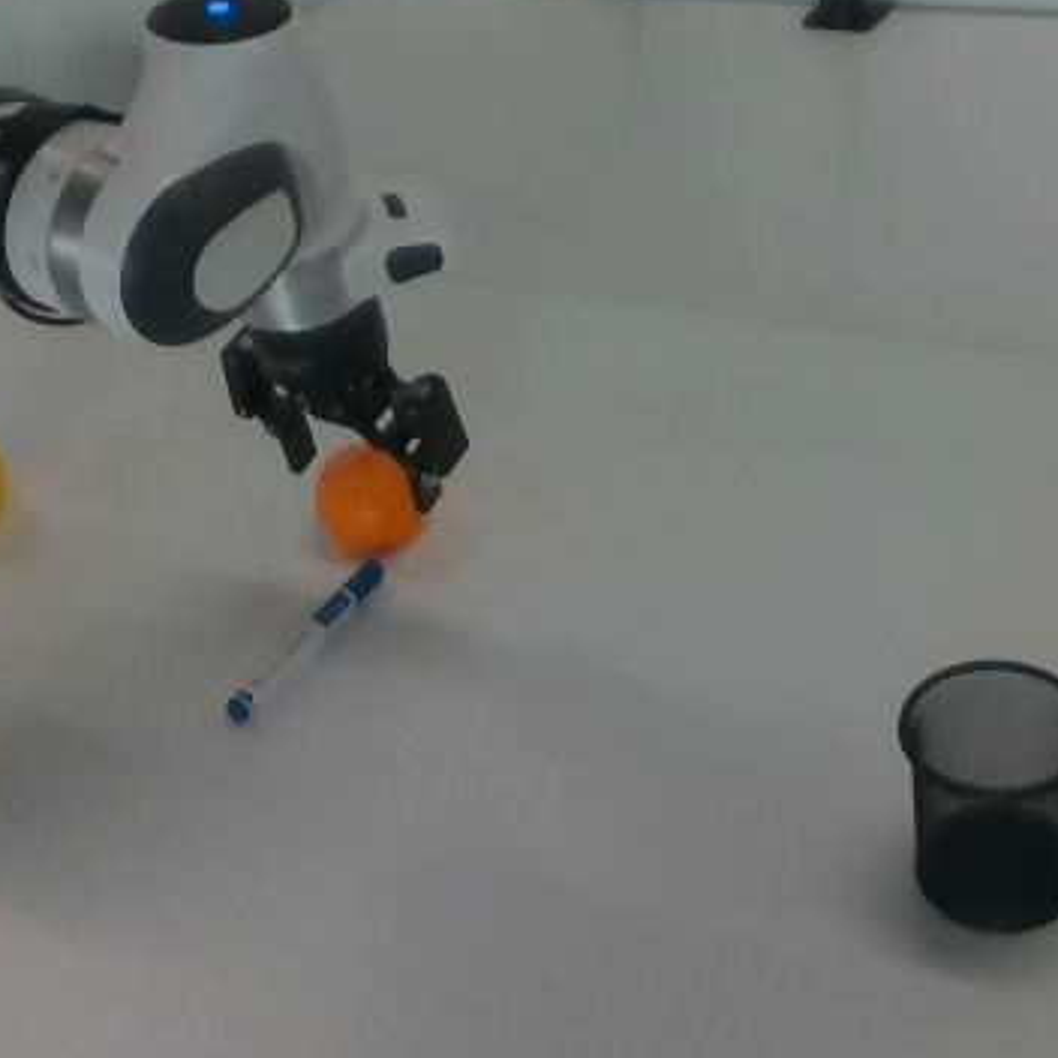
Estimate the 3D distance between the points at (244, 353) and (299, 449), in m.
0.083
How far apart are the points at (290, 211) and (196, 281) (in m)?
0.065
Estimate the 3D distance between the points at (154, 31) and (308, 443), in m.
0.339
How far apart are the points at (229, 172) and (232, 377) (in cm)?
25.2
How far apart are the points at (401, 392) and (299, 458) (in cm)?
13.0
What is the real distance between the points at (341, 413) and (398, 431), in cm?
3.6
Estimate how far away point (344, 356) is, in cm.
100.4
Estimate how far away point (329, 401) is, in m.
1.058
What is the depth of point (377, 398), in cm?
103.5
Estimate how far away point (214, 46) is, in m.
0.856
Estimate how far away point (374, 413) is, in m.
1.046
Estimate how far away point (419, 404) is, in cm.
102.4
